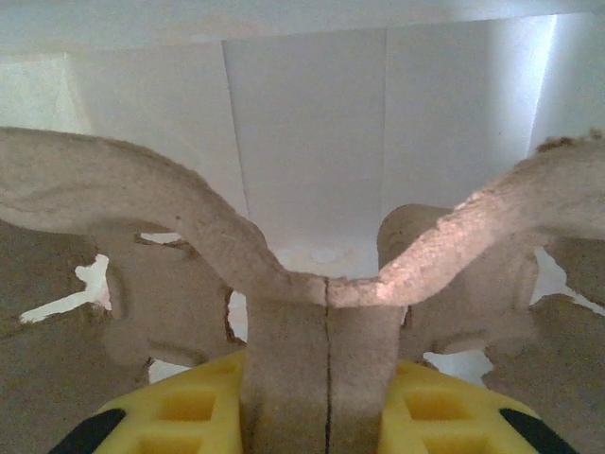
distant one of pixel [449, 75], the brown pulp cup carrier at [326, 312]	pixel [449, 75]
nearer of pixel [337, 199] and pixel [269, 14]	pixel [269, 14]
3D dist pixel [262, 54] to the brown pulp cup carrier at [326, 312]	13.7 cm
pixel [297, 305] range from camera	6.1 cm
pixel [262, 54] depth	16.1 cm
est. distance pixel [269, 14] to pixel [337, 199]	8.8 cm
